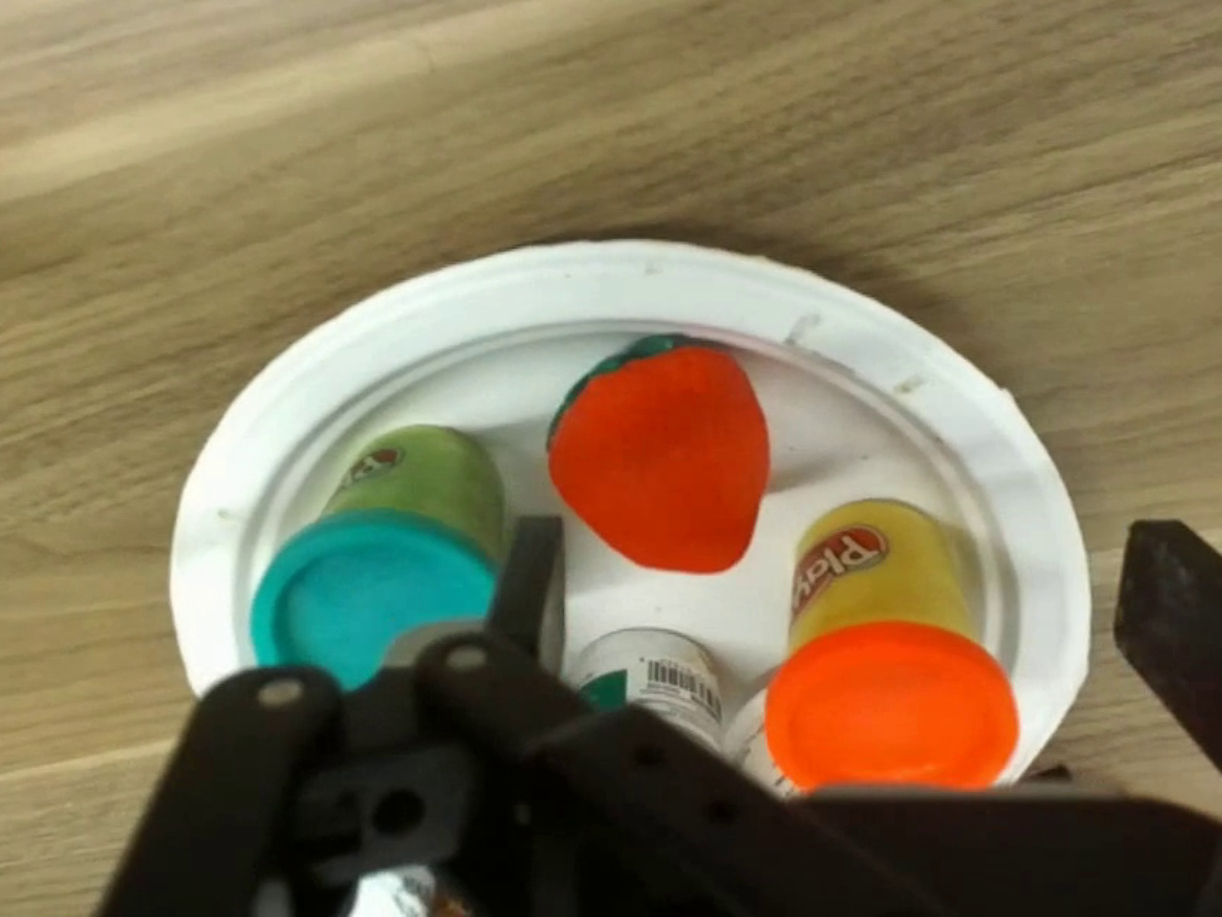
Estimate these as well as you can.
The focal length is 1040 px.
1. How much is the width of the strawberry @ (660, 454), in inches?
1.8 in.
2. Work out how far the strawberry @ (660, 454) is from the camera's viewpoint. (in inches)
7.8 in.
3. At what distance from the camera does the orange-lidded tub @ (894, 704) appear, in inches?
8.4 in.
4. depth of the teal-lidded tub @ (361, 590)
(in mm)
198 mm.
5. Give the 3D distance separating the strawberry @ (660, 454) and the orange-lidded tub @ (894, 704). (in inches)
2.8 in.
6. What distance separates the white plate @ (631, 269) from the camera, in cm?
20.0 cm.
